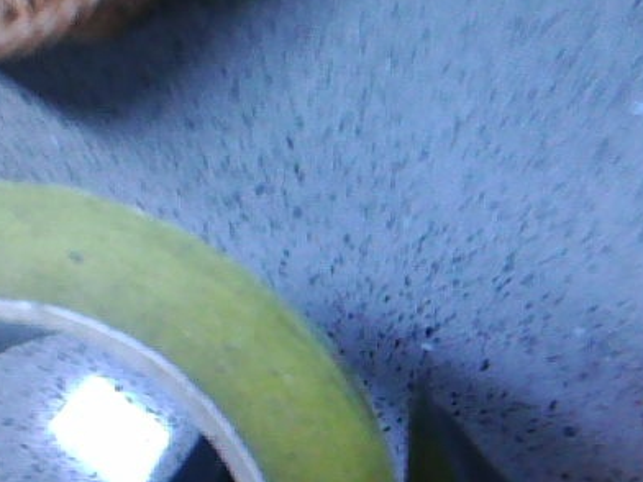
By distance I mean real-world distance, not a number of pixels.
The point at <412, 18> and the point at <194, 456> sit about 8 inches from each other.
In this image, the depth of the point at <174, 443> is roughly 9 inches.
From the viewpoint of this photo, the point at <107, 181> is 10 inches away.
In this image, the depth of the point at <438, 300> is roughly 9 inches.
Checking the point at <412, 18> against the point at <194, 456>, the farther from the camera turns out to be the point at <412, 18>.
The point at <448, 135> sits 10 inches from the camera.
